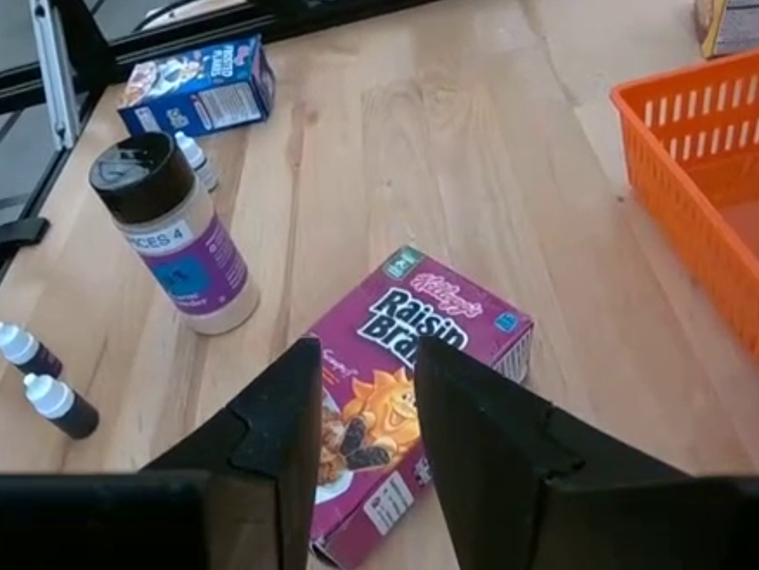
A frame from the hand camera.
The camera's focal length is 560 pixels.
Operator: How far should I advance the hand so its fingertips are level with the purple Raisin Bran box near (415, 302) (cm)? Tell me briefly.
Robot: I'd say 12.6 centimeters.
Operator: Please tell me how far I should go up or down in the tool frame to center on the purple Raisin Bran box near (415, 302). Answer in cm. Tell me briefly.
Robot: Go 4.6 centimeters down.
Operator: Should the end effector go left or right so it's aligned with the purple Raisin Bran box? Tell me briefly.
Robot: From what I can see, right.
